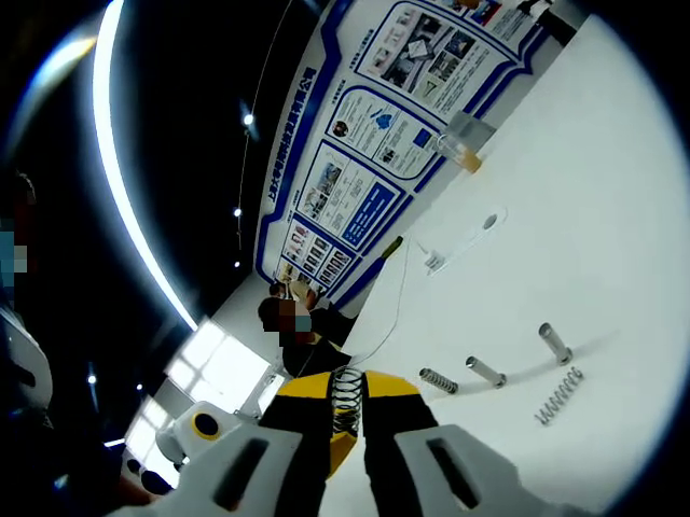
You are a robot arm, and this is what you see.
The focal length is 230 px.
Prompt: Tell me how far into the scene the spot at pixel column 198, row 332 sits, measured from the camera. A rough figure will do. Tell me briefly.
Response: Estimated at 3.8 m.

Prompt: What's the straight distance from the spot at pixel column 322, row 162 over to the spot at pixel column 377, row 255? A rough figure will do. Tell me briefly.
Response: 1.4 m

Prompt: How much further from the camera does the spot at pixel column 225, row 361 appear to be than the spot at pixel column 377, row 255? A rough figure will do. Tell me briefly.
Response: I'd say 0.7 m.

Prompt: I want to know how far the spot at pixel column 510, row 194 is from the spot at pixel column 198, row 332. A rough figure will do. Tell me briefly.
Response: Roughly 5.1 m in a straight line.

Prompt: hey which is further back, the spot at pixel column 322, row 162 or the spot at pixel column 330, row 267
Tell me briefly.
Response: The spot at pixel column 330, row 267 is further away.

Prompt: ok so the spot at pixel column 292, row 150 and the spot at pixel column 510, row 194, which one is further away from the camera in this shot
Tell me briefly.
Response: The spot at pixel column 292, row 150.

